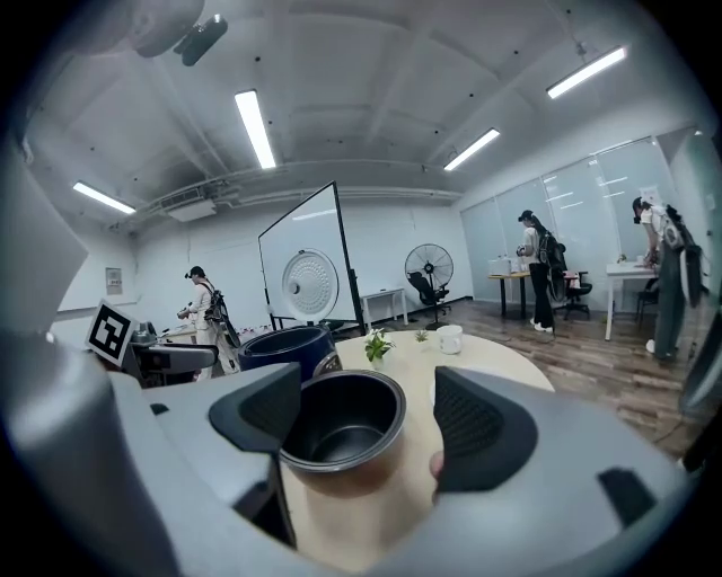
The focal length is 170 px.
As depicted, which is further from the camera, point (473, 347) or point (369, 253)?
point (369, 253)

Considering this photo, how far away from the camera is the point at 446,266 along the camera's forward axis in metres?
2.64

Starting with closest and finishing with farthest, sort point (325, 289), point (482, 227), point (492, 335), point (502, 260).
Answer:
point (325, 289)
point (492, 335)
point (502, 260)
point (482, 227)

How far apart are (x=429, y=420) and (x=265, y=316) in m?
3.36

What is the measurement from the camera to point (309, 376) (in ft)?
1.18

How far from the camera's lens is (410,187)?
11.646 feet

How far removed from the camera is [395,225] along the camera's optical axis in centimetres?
371.1

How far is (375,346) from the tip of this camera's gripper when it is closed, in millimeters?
481

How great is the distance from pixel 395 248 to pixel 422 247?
3.605 ft

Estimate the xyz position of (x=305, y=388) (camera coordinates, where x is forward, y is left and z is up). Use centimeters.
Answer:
(31.1, 12.8, -21.5)

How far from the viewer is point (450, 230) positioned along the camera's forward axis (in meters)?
4.04

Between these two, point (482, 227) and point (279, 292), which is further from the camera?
point (482, 227)

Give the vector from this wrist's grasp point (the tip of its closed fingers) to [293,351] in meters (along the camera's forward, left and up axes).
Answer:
(0.247, 0.158, -0.097)

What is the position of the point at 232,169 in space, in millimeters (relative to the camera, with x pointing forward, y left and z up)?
(2366, 2552, 2208)

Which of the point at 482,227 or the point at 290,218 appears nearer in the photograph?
the point at 290,218

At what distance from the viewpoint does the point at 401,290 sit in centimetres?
323.8

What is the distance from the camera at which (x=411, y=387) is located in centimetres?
45.0

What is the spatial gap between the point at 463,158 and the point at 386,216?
76.67 inches

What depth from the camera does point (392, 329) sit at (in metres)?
3.10

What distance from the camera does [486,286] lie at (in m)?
3.62

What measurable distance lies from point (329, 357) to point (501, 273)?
2935mm

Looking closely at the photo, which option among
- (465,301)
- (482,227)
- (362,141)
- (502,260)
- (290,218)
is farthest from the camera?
(465,301)

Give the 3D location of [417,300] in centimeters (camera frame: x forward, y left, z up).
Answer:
(382.1, -117.7, -35.0)

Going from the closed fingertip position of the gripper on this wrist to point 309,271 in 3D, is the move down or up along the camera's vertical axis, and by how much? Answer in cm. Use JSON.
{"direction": "up", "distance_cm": 10.4}

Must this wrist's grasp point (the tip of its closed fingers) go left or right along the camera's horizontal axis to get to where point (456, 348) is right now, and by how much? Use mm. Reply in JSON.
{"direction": "right", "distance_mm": 337}

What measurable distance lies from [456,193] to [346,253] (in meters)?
4.10

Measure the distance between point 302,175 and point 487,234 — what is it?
13.834ft
